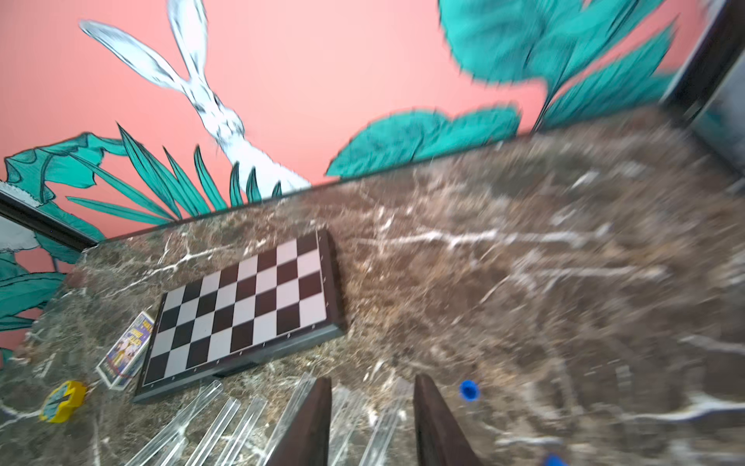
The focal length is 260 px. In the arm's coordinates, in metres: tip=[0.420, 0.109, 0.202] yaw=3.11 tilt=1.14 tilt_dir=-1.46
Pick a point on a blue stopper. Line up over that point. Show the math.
Blue stopper: pixel (469, 389)
Where the gripper would land: (431, 428)
Gap right in the picture ~ 0.040 m
Gap up in the picture ~ 0.027 m
Picture right, in the arm's axes = (cos(yaw), sin(yaw)) = (cos(3.11), sin(3.11)) = (-1.000, 0.032)
Picture up, in the arm's axes = (-sin(yaw), cos(yaw)) = (-0.032, -1.000)
Move = gap right * picture right + gap up * picture up = 0.040 * (-1.000, 0.032) + 0.027 * (-0.032, -1.000) = (-0.041, -0.026) m
Goal = tip + move = (0.420, 0.109) + (-0.041, -0.026) = (0.379, 0.083) m
Length of the move = sqrt((-0.041)**2 + (-0.026)**2) = 0.049 m
Lined up already (within 0.02 m)? 0.049 >= 0.02, so no
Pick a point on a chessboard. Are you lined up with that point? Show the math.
Chessboard: pixel (260, 311)
Where the gripper would land: (431, 428)
Gap right in the picture ~ -0.198 m
Gap up in the picture ~ 0.117 m
Picture right, in the arm's axes = (cos(yaw), sin(yaw)) = (cos(3.11), sin(3.11)) = (-1.000, 0.032)
Picture up, in the arm's axes = (-sin(yaw), cos(yaw)) = (-0.032, -1.000)
Move = gap right * picture right + gap up * picture up = -0.198 * (-1.000, 0.032) + 0.117 * (-0.032, -1.000) = (0.194, -0.123) m
Goal = tip + move = (0.420, 0.109) + (0.194, -0.123) = (0.614, -0.014) m
Length of the move = sqrt(0.194**2 + (-0.123)**2) = 0.230 m
Lined up (within 0.02 m)? 0.230 >= 0.02, so no
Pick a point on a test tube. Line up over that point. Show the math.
Test tube: pixel (231, 406)
Where the gripper would land: (431, 428)
Gap right in the picture ~ -0.233 m
Gap up in the picture ~ 0.023 m
Picture right, in the arm's axes = (cos(yaw), sin(yaw)) = (cos(3.11), sin(3.11)) = (-1.000, 0.032)
Picture up, in the arm's axes = (-sin(yaw), cos(yaw)) = (-0.032, -1.000)
Move = gap right * picture right + gap up * picture up = -0.233 * (-1.000, 0.032) + 0.023 * (-0.032, -1.000) = (0.232, -0.030) m
Goal = tip + move = (0.420, 0.109) + (0.232, -0.030) = (0.652, 0.079) m
Length of the move = sqrt(0.232**2 + (-0.030)**2) = 0.234 m
Lined up already (within 0.02 m)? 0.234 >= 0.02, so no
